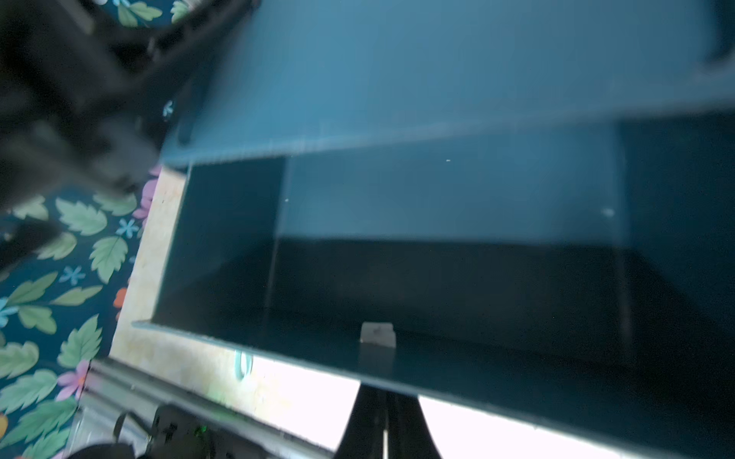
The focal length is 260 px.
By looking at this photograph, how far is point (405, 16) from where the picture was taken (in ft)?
0.269

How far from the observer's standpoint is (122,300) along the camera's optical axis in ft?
1.637

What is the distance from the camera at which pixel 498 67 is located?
66mm

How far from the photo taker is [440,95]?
0.228 ft

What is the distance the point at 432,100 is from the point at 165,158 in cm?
10.0

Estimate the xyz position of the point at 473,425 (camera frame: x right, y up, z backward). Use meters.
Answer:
(0.089, -0.172, -0.235)

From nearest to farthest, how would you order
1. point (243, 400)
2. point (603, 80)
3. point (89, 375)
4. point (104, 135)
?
point (603, 80) → point (104, 135) → point (243, 400) → point (89, 375)

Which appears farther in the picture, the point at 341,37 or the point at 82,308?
the point at 82,308

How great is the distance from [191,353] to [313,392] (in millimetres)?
219

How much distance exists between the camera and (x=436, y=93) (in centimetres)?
7.0

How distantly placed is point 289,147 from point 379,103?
0.103 feet

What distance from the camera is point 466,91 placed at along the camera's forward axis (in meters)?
0.067

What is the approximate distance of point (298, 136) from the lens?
0.267 feet

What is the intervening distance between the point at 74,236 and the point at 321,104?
0.623 metres

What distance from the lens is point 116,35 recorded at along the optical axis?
0.076 meters

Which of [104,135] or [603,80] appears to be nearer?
[603,80]

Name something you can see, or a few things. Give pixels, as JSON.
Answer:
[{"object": "open drawer", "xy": [278, 350]}]

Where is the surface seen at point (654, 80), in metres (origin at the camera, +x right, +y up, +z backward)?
(0.058, 0.028, -0.054)
